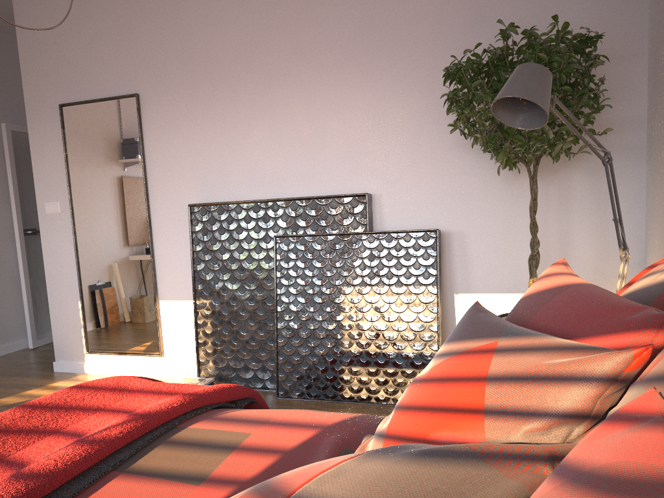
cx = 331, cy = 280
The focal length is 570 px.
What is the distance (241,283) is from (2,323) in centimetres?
285

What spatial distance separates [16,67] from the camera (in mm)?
5405

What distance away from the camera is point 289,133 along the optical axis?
11.9 ft

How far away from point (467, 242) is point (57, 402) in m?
2.37

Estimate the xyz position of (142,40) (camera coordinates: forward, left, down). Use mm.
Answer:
(3888, 1284, -1626)

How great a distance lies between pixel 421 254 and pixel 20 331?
4.11 meters

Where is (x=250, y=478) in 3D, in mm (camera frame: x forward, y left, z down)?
(1385, 196, 477)

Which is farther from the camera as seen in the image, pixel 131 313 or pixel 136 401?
pixel 131 313

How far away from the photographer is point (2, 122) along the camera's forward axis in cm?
526

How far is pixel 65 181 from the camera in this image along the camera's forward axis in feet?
14.0

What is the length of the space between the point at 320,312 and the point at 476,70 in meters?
1.61

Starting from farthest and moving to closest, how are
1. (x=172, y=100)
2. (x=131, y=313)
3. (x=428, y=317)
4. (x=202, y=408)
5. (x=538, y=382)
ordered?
(x=131, y=313), (x=172, y=100), (x=428, y=317), (x=202, y=408), (x=538, y=382)

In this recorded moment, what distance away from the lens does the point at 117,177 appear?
4090mm

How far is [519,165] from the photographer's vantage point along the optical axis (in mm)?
3215

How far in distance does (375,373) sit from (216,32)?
2.39 meters

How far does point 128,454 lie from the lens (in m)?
1.48

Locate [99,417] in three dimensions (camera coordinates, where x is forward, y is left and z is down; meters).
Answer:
(1.74, 0.70, 0.41)

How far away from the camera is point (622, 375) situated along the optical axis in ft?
3.31

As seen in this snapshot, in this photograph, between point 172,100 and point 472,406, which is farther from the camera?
point 172,100

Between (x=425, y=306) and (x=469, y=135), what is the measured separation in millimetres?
996

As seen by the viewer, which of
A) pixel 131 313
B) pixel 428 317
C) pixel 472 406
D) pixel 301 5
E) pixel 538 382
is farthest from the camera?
pixel 131 313

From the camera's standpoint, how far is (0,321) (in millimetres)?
5222

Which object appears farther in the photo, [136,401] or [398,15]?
[398,15]
